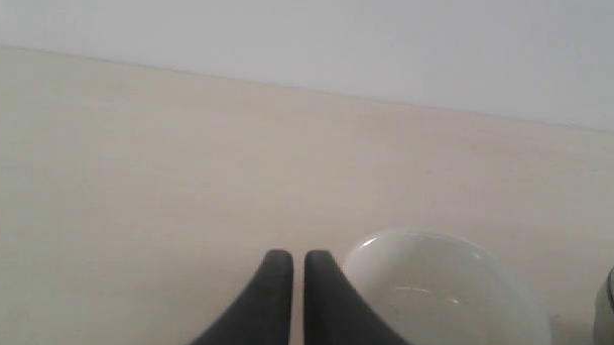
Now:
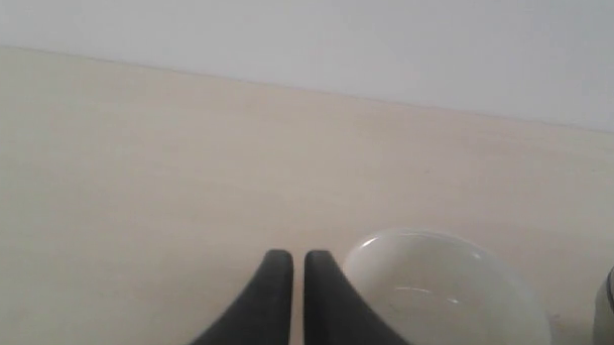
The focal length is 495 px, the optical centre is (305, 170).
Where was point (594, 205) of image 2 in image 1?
[593, 206]
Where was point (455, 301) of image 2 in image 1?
[455, 301]
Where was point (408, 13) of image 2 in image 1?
[408, 14]
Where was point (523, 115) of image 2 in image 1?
[523, 116]
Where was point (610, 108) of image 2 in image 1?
[609, 109]
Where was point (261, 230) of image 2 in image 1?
[261, 230]
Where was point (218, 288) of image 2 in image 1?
[218, 288]
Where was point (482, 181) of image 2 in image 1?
[482, 181]
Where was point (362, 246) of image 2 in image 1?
[362, 246]
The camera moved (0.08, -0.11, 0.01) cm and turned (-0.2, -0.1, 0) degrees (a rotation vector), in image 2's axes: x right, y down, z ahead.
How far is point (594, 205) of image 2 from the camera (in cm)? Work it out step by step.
In image 1: (593, 206)
Lens distortion: small
Without the rotation = (593, 206) rotated by (0.2, 0.1, 0) degrees = (594, 204)
Shift in y = 204 − 205 = -1 px, too small to triangulate
Estimated depth ≈ 52.4 cm
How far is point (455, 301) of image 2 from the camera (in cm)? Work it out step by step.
In image 1: (455, 301)
Lens distortion: small
Without the rotation = (455, 301) rotated by (0.2, 0.1, 0) degrees = (456, 299)
Shift in y = 299 − 301 = -2 px, too small to triangulate
Estimated depth ≈ 36.6 cm
